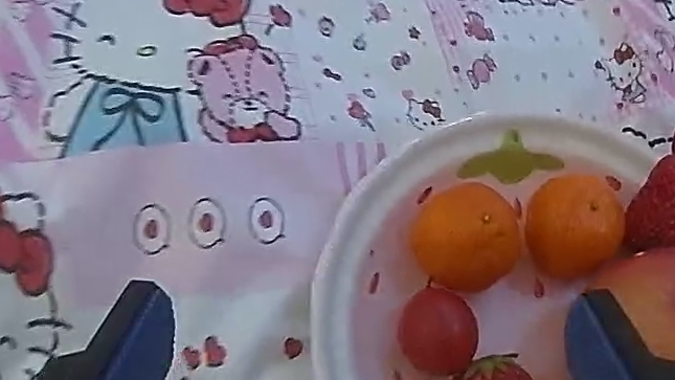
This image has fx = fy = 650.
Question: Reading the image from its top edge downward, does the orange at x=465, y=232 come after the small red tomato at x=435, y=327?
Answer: no

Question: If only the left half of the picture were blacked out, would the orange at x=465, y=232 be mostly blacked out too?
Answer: no

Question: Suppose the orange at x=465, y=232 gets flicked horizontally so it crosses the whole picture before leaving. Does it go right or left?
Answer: left

